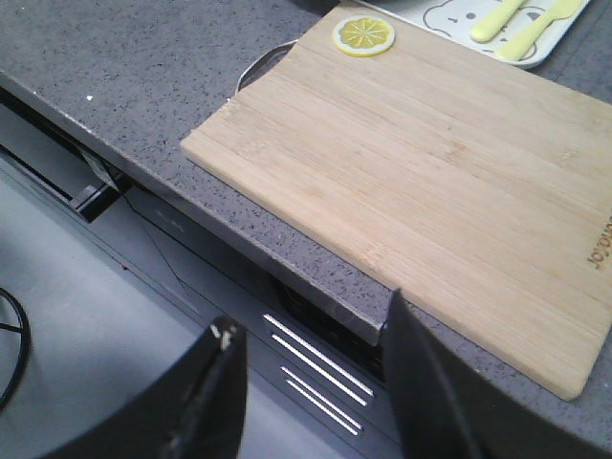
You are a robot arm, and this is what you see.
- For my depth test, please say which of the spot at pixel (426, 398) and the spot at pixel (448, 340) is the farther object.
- The farther one is the spot at pixel (448, 340).
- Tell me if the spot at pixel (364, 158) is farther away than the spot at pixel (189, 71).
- Nope
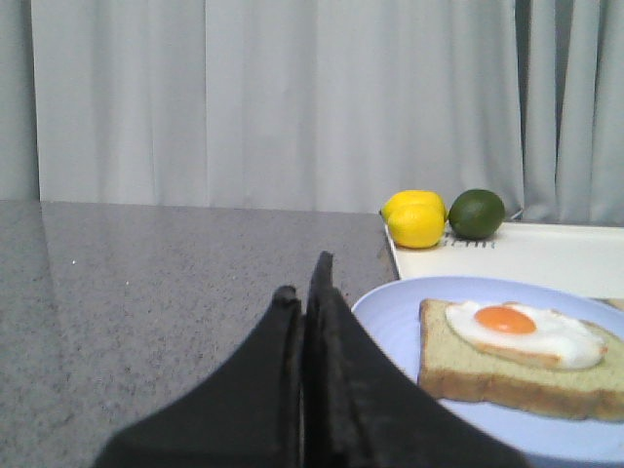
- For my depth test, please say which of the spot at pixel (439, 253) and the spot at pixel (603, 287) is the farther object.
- The farther one is the spot at pixel (439, 253).
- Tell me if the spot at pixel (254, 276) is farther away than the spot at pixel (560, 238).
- Nope
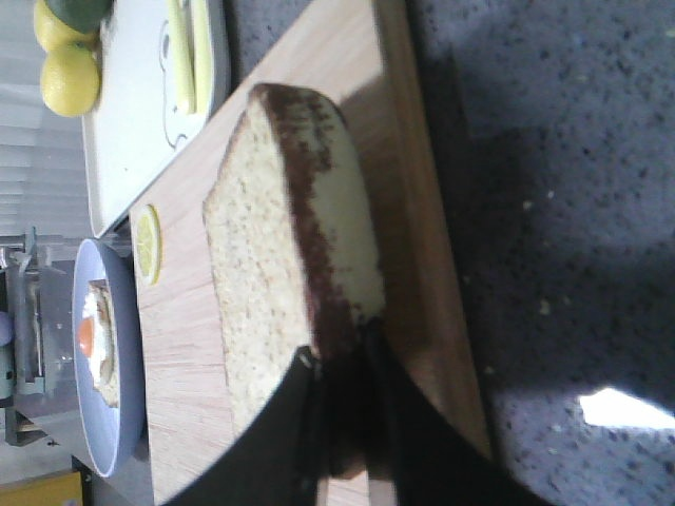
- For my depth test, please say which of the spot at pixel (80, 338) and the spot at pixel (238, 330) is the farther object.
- The farther one is the spot at pixel (80, 338).
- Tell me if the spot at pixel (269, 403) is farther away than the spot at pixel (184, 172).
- Nope
